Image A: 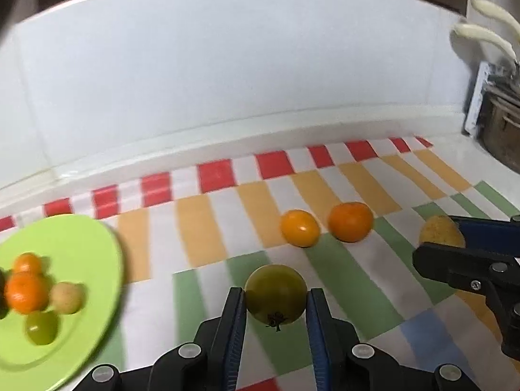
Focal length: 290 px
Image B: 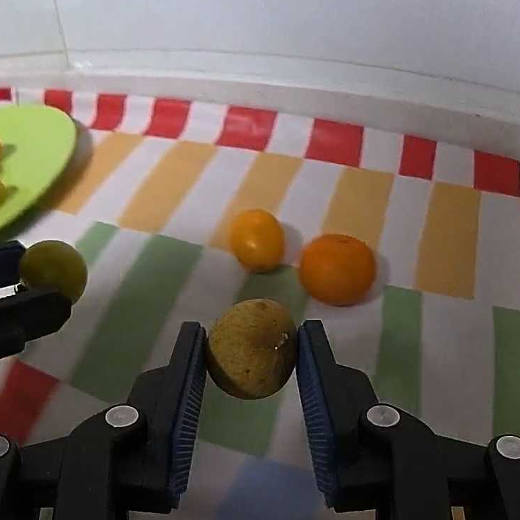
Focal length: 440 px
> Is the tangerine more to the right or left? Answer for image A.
Right.
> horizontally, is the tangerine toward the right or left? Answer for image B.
Right.
